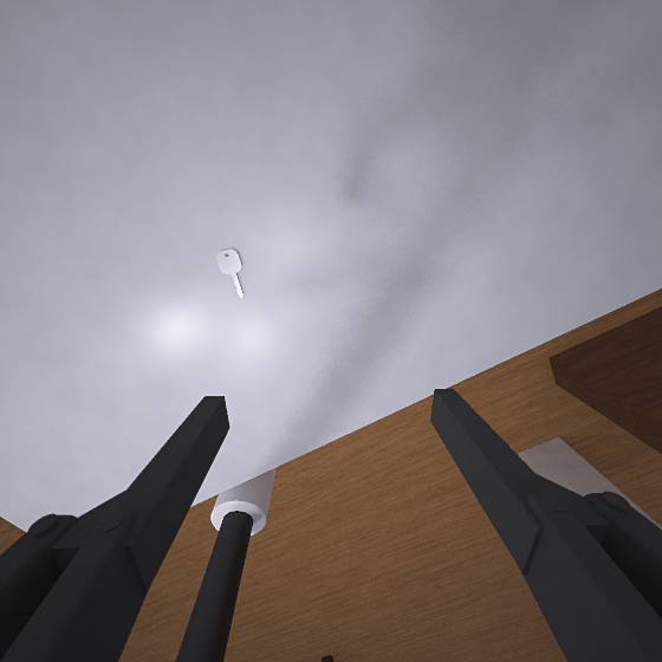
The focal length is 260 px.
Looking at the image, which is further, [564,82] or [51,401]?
[51,401]

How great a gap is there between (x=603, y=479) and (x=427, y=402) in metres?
0.800

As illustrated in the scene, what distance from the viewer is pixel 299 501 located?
1475 millimetres

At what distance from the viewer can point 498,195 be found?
0.282m

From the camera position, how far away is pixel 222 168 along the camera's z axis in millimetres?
263

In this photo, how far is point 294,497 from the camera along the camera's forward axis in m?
1.459

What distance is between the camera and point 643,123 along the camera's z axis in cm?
26.3

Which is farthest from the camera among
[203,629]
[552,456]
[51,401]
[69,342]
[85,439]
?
[552,456]

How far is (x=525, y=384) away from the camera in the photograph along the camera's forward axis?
1.240 metres

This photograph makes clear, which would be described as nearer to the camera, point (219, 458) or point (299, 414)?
point (299, 414)

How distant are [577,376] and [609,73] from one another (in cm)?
118.1

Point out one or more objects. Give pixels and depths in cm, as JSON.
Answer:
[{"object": "key", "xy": [231, 266], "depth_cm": 29.5}]

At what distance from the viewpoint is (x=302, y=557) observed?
65.58 inches

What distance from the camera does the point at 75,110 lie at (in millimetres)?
241

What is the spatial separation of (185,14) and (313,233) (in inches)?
7.99

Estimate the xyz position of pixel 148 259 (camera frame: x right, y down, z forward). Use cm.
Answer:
(-20.5, -8.0, 29.2)

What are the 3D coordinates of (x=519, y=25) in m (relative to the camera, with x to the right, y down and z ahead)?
(0.168, -0.272, 0.232)

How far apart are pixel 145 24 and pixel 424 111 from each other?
25.5 centimetres
